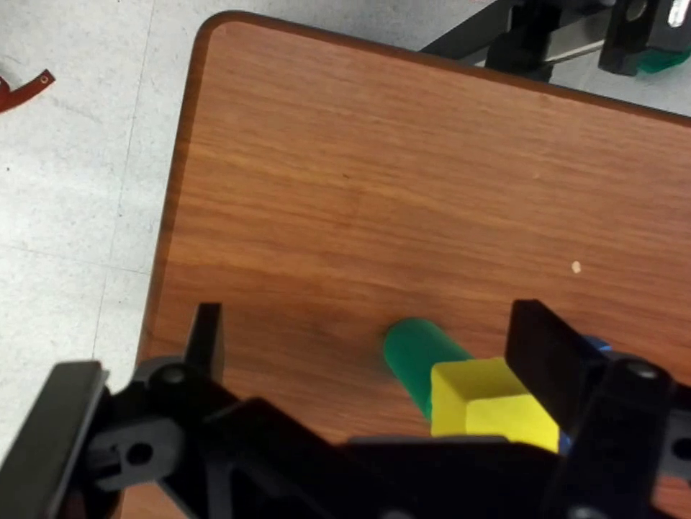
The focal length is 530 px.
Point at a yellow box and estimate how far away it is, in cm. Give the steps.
Pixel: (485, 404)
Opposite edges: (431, 392), (541, 406)
Size in pixels = sqrt((541 - 431)^2 + (406 - 392)^2) = 111 px
Actual size ≈ 3.2 cm
Distance from the camera = focal length * actual size / size in pixels = 530 * 3.2 / 111 = 15.3 cm
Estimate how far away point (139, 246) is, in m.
0.996
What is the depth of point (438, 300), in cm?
25.0
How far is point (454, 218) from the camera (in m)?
0.243
